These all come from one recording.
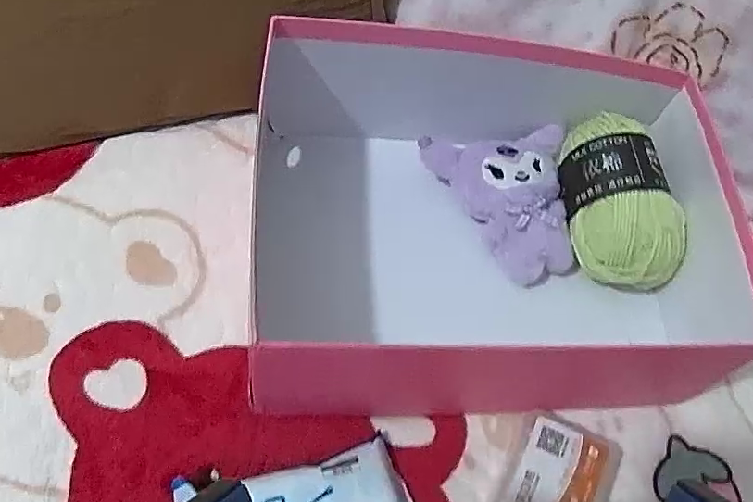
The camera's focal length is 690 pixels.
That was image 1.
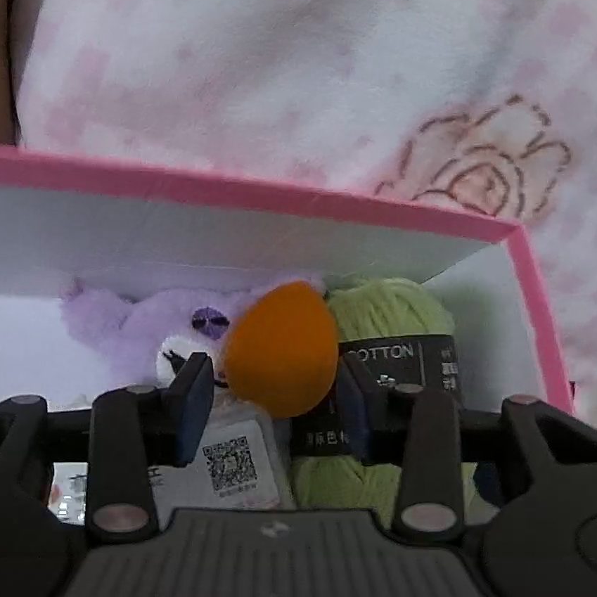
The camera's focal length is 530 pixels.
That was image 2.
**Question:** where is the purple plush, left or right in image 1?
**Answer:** right

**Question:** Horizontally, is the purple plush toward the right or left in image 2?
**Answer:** left

